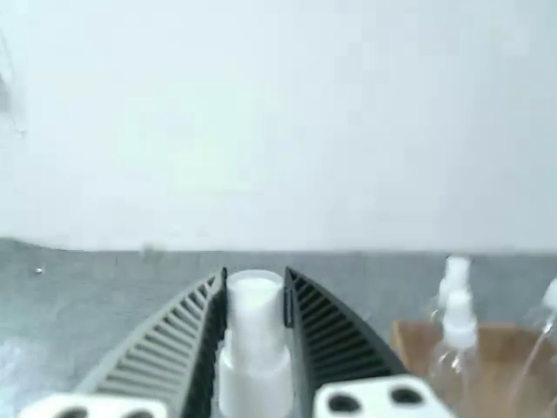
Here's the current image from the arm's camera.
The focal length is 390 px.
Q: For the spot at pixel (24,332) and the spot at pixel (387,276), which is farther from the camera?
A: the spot at pixel (387,276)
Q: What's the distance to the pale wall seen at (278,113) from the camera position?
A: 500 mm
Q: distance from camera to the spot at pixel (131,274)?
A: 501 mm
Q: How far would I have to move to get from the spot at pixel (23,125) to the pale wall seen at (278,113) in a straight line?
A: 356 mm
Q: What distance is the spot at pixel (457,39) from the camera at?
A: 427 mm
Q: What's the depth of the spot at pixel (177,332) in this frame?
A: 94 mm
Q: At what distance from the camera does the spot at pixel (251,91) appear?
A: 485 mm
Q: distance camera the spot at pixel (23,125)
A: 543 mm
